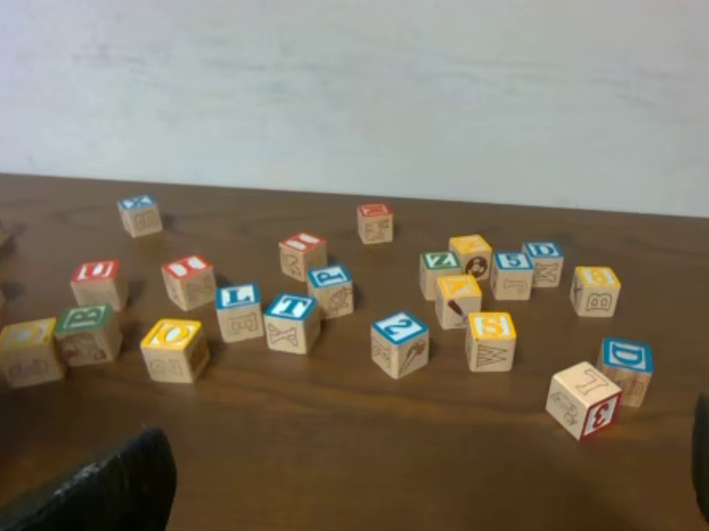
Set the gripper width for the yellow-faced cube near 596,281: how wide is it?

0.037 m.

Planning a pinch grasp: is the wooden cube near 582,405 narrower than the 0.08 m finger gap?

Yep.

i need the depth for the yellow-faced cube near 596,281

0.407 m.

